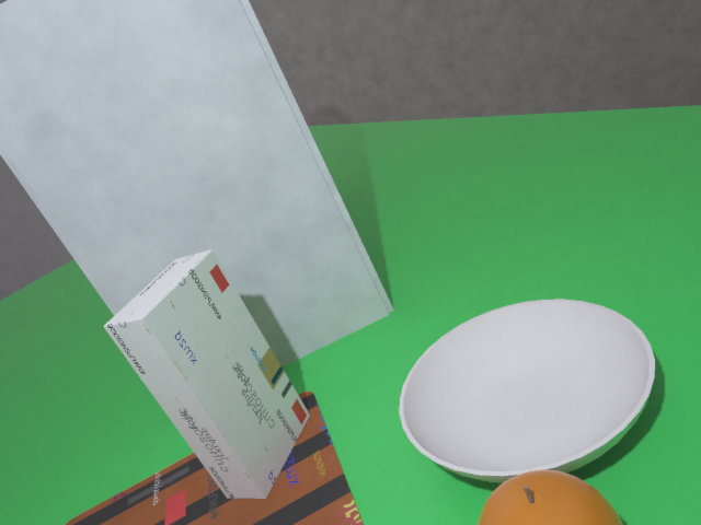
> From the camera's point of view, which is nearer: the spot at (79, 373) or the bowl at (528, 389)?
bowl at (528, 389)
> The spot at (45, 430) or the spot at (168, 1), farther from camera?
spot at (45, 430)
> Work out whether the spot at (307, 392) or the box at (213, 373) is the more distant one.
spot at (307, 392)
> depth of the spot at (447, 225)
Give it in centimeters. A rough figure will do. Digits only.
74
